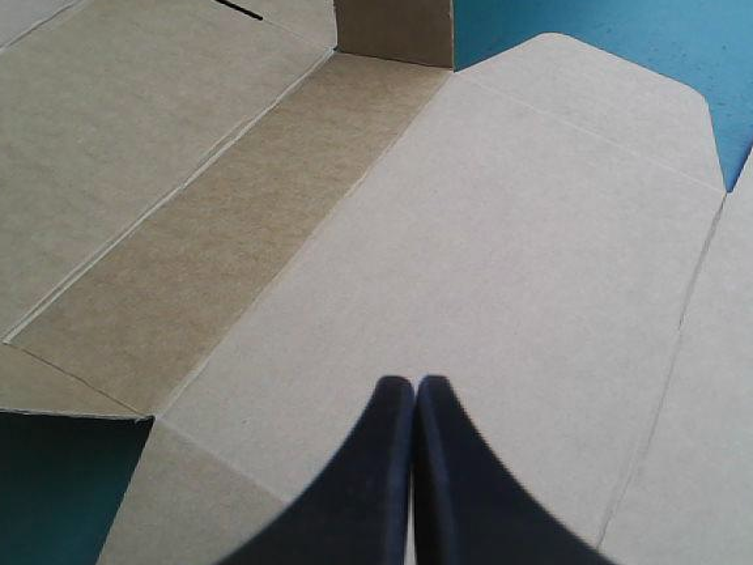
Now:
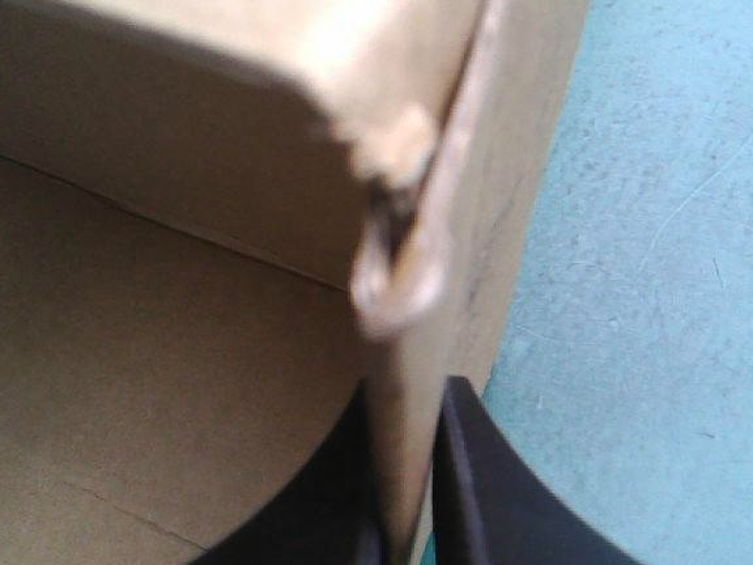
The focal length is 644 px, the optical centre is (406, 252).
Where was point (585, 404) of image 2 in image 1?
[499, 190]
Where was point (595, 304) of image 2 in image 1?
[511, 146]
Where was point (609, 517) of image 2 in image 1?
[508, 239]
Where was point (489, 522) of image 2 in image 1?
on the gripper
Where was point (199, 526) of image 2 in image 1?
[262, 224]
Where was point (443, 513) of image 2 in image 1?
on the gripper
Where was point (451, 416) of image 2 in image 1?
on the gripper
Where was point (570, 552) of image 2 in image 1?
on the gripper
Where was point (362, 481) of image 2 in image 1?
on the gripper
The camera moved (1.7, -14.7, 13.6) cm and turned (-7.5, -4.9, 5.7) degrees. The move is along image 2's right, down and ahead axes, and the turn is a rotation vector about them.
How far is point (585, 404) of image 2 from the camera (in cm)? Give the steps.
Match in image 1: (499, 190)
Lens distortion: small
Corrected for the turn = (499, 190) rotated by (7.5, 4.9, -5.7) degrees = (548, 90)
Disparity in y = 90 - 404 = -314 px
Pixels from centre = 90 - 252 = -162 px
Depth = (focal length * move down - pixels from centre * move ahead) / disparity = (644 * (-14.7) - (-162) * 13.6) / (-314) = (-9466.8 - (-2203.2)) / (-314) = -7263.6 / (-314) = 23.1 cm
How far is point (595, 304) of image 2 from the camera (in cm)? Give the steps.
Match in image 1: (511, 146)
Lens distortion: small
Corrected for the turn = (511, 146) rotated by (7.5, 4.9, -5.7) degrees = (557, 41)
Disparity in y = 41 - 304 = -263 px
Pixels from centre = 41 - 252 = -211 px
Depth = (focal length * move down - pixels from centre * move ahead) / disparity = (644 * (-14.7) - (-211) * 13.6) / (-263) = (-9466.8 - (-2869.6)) / (-263) = -6597.2 / (-263) = 25.1 cm
